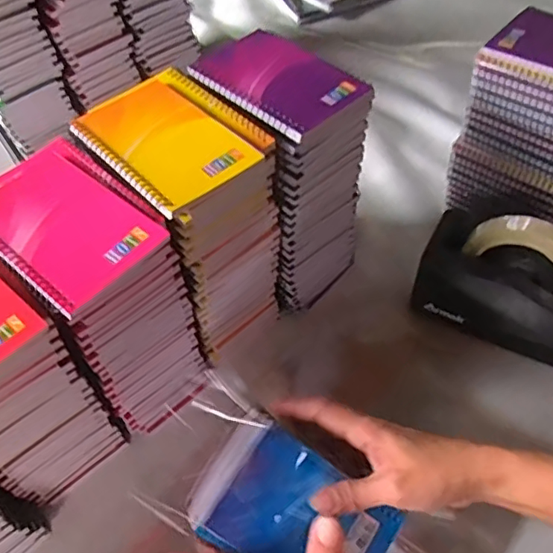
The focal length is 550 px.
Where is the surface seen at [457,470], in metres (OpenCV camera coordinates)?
(0.118, 0.127, 0.362)

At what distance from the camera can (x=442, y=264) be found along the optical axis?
51.4 centimetres

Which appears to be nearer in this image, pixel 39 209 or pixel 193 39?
pixel 39 209

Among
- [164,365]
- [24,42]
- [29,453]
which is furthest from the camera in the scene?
[24,42]

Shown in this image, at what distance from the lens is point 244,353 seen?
1.846 feet

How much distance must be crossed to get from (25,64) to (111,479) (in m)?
0.483

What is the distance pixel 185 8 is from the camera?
29.14 inches

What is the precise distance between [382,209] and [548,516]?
1.306 ft

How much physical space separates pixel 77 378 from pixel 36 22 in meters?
0.458

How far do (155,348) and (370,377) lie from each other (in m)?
0.228

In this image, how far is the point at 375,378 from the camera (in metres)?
0.563

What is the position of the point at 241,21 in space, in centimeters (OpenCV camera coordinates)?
(-5.7, -41.9, 90.9)

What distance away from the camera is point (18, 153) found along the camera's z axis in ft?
2.407

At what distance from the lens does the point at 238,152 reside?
1.264ft

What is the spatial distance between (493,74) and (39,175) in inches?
15.31

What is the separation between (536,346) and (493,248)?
11.0 centimetres

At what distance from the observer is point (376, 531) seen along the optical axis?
401mm

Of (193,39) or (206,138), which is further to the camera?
(193,39)

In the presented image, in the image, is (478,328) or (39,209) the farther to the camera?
(478,328)

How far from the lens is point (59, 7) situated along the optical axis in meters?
0.631

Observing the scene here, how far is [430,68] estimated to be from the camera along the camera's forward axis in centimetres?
82.7

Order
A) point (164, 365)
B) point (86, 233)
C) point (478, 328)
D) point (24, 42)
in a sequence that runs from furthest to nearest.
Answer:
point (24, 42)
point (478, 328)
point (164, 365)
point (86, 233)

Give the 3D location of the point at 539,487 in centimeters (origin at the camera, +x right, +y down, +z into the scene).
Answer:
(16.7, 13.4, 35.3)
